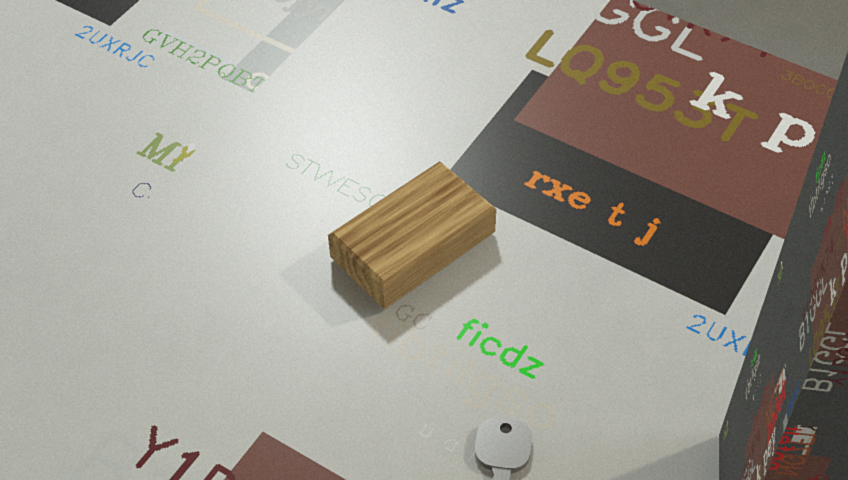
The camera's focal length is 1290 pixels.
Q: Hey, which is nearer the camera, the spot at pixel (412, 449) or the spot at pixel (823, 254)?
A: The closer one is the spot at pixel (823, 254).
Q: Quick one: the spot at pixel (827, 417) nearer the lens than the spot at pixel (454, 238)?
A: yes
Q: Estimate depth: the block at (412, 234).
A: The camera is 45.9 centimeters from the block at (412, 234).
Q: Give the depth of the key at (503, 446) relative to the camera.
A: 42.0 centimeters or so.
